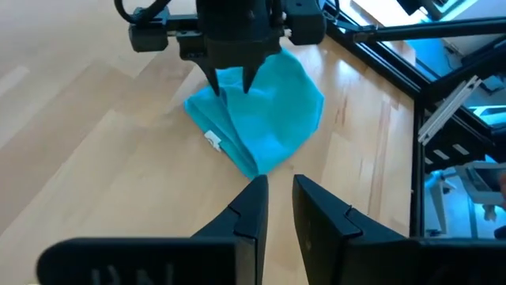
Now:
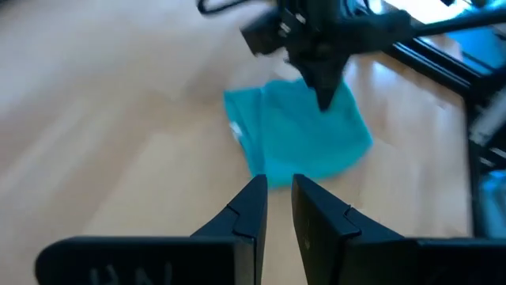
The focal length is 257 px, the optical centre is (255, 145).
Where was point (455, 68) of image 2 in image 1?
[409, 73]
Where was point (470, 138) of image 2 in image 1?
[418, 139]
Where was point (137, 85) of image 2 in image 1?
[94, 59]
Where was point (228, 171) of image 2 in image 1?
[189, 157]
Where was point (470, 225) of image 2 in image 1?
[410, 215]
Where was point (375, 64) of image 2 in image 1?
[340, 63]
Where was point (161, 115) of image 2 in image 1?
[119, 94]
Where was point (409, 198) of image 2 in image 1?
[360, 191]
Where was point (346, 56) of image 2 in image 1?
moved
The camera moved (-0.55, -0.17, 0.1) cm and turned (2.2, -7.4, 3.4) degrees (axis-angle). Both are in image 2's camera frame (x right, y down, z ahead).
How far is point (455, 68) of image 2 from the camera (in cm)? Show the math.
Match in image 1: (409, 73)
Lens distortion: small
Corrected for the turn = (409, 73) rotated by (-2.2, 7.4, -3.4) degrees = (451, 67)
Disparity in x = 451 − 455 = -4 px, too small to triangulate
Estimated depth ≈ 52.9 cm
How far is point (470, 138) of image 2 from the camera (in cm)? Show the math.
Match in image 1: (418, 139)
Lens distortion: small
Corrected for the turn = (418, 139) rotated by (-2.2, 7.4, -3.4) degrees = (468, 137)
Disparity in x = 468 − 470 = -2 px, too small to triangulate
Estimated depth ≈ 47.7 cm
